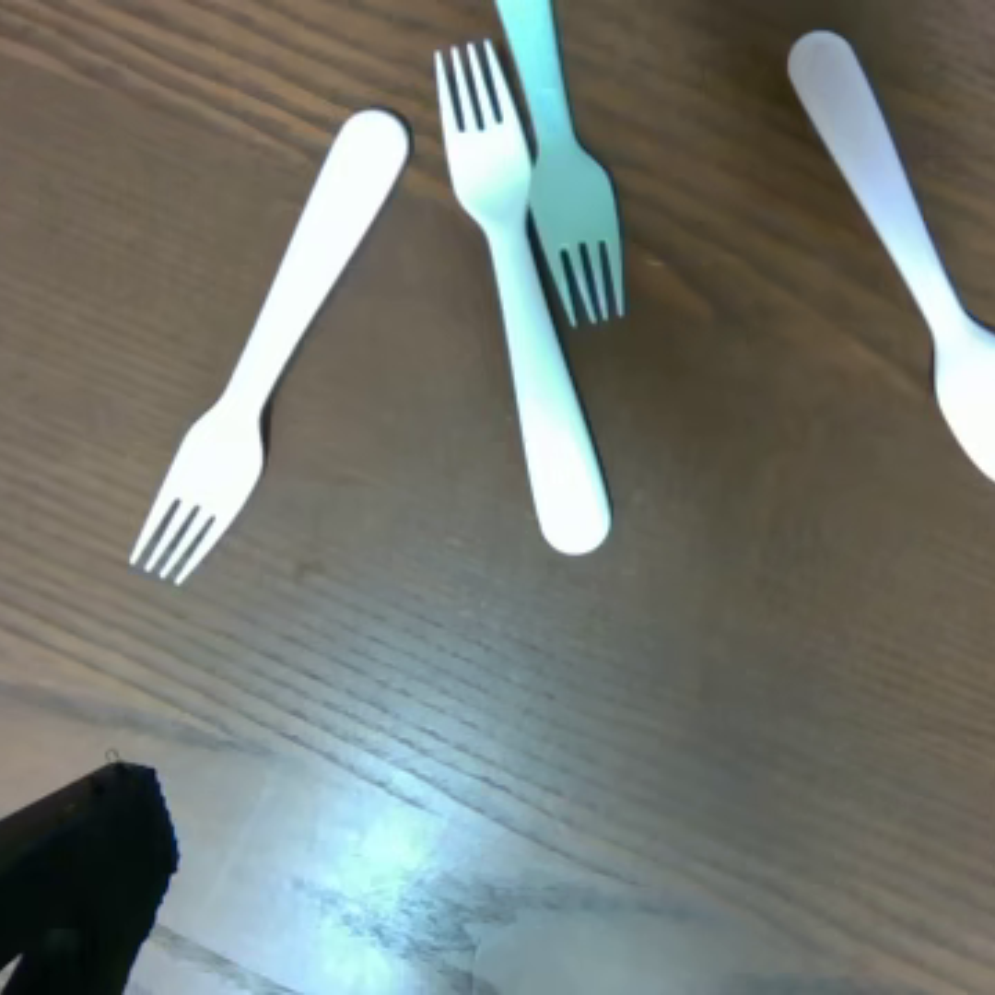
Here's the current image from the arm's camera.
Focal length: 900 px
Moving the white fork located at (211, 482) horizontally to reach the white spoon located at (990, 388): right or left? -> Right.
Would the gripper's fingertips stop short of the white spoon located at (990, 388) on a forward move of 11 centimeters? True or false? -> True.
